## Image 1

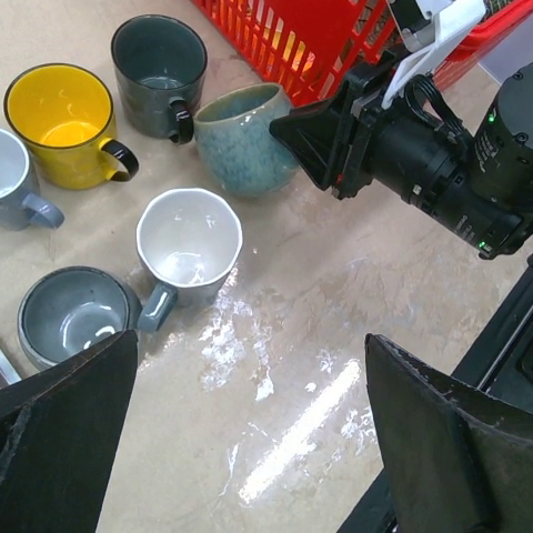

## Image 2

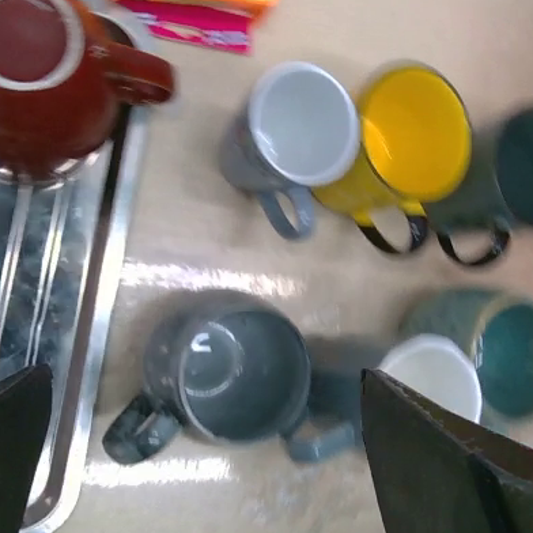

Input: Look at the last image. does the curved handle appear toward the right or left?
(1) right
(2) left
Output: 2
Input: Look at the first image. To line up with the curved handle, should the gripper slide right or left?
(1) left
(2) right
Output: 1
